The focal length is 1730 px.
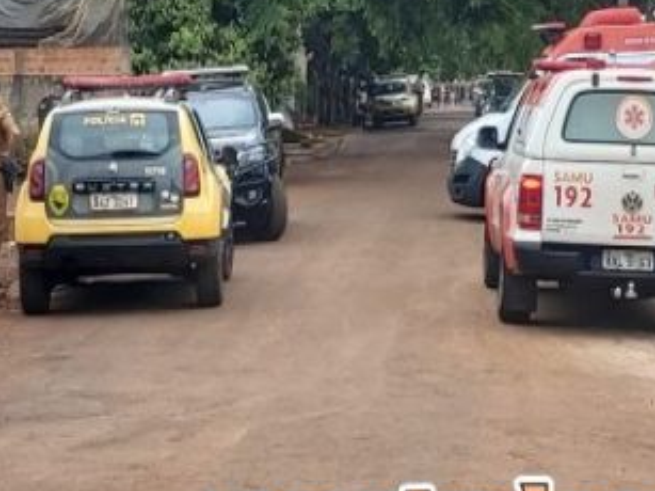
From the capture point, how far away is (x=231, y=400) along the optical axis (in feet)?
33.1

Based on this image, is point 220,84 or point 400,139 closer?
point 220,84

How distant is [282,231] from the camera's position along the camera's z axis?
21.1m

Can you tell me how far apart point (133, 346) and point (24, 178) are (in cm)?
323

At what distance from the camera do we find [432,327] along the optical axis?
43.7 ft

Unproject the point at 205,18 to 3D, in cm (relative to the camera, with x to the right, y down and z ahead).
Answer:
(-224, -419, 3186)

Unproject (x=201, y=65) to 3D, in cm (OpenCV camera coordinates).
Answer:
(-232, -333, 3190)

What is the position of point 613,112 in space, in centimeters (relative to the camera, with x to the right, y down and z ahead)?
(218, -102, 1307)

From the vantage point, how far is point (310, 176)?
114ft

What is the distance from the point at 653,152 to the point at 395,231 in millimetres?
9130

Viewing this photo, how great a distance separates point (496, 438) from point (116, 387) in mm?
2922

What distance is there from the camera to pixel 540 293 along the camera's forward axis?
15.6 metres

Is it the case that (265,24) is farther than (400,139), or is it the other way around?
(400,139)

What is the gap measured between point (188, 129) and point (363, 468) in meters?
6.94

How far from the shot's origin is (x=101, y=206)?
14.0 meters

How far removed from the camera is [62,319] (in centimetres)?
1413

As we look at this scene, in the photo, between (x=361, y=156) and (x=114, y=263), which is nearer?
(x=114, y=263)

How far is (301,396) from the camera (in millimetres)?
10166

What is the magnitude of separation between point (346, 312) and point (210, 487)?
21.9 ft

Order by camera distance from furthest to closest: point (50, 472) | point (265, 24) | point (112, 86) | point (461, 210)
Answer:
point (265, 24)
point (461, 210)
point (112, 86)
point (50, 472)

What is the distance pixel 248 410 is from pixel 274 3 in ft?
77.5

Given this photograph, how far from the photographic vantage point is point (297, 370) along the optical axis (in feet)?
36.8

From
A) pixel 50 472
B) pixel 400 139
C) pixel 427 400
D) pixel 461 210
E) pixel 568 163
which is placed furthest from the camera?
pixel 400 139
